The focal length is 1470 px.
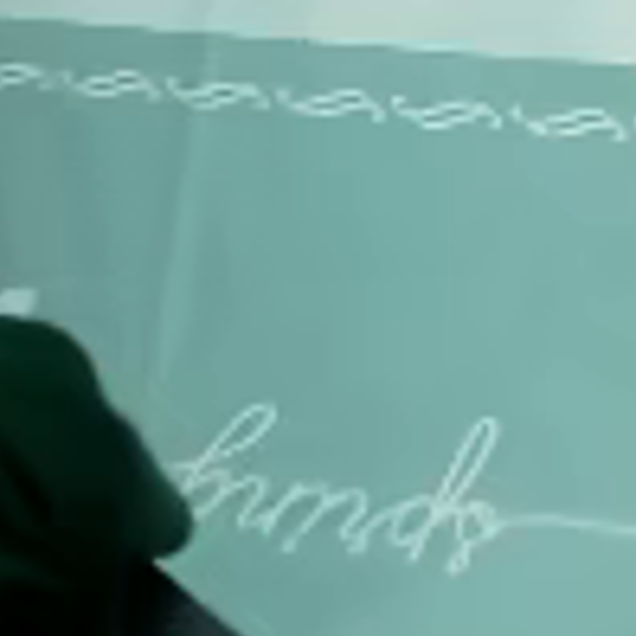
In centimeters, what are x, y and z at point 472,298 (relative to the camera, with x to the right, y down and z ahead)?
(4.5, -0.6, 45.3)

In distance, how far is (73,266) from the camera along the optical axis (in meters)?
0.46

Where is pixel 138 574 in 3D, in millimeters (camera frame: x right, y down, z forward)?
(-22, 32, 182)

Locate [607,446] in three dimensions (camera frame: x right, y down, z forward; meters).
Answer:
(0.082, 0.037, 0.446)

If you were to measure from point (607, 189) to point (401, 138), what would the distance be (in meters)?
0.06

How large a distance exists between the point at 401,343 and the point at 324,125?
72mm

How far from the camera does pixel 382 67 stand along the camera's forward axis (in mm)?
463

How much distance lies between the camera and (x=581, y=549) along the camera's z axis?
44.3 centimetres

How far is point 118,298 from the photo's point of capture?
45.9 cm

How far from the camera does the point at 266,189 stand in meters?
0.46

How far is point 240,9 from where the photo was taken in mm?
466

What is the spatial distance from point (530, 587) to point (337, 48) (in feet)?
0.56

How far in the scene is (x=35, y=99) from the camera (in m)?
0.47

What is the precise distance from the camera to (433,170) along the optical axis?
0.46 m

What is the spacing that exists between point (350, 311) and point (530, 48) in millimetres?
96

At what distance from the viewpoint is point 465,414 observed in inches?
17.65

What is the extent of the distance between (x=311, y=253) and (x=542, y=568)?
11.4 centimetres

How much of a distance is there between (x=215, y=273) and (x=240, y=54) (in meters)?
0.07
